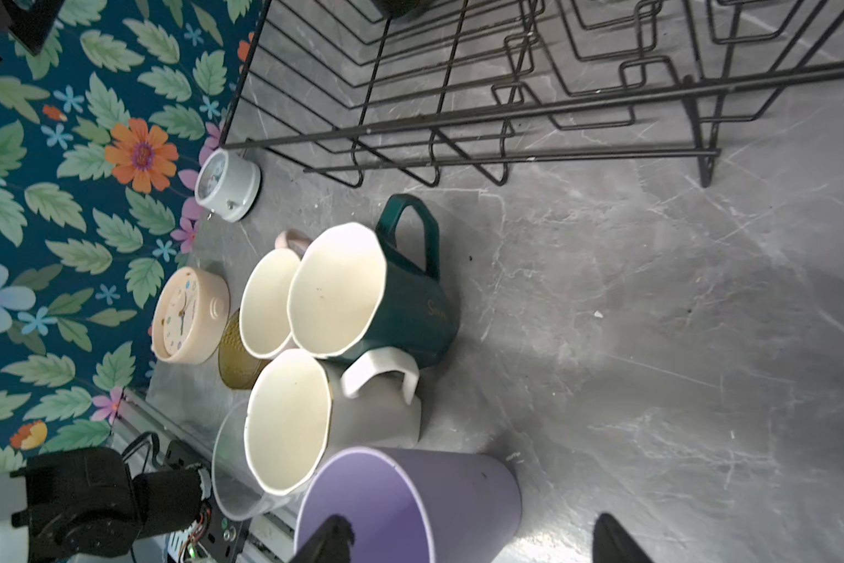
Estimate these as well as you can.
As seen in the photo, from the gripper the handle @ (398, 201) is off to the left.
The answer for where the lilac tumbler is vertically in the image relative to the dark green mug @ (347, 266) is down.
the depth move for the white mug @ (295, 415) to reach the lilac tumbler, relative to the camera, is closer
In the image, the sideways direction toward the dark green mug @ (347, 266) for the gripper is left.
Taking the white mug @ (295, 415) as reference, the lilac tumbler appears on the right side in the photo.
